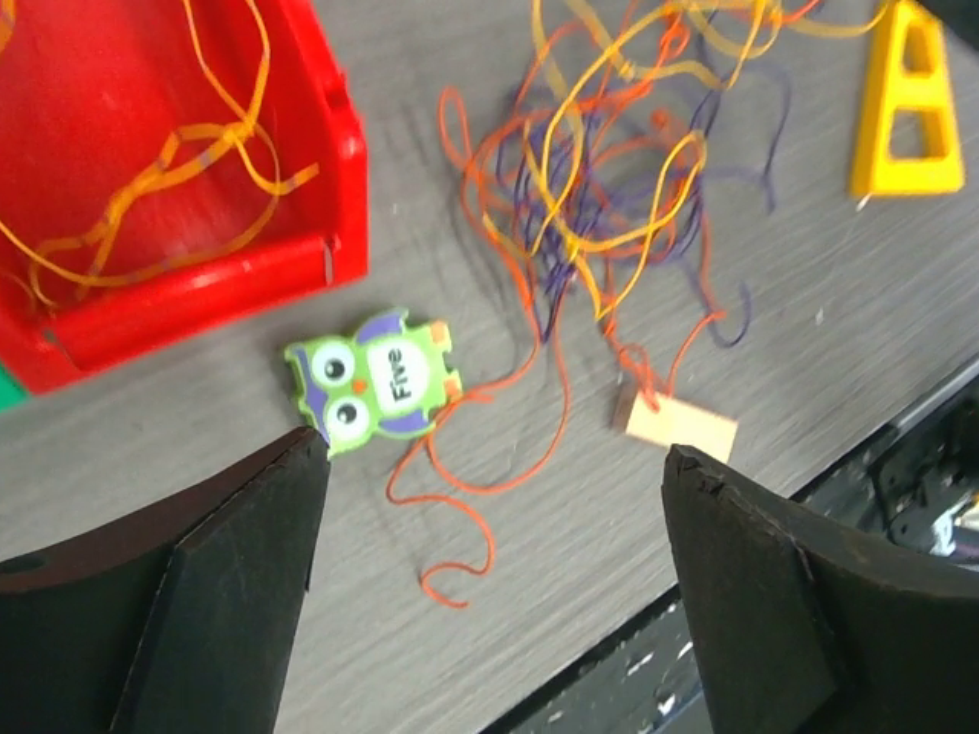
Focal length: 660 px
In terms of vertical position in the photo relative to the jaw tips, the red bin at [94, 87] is further up.
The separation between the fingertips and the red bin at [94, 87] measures 0.209 metres.
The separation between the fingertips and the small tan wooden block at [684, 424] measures 0.233 metres.
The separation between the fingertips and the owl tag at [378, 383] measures 0.137 metres.
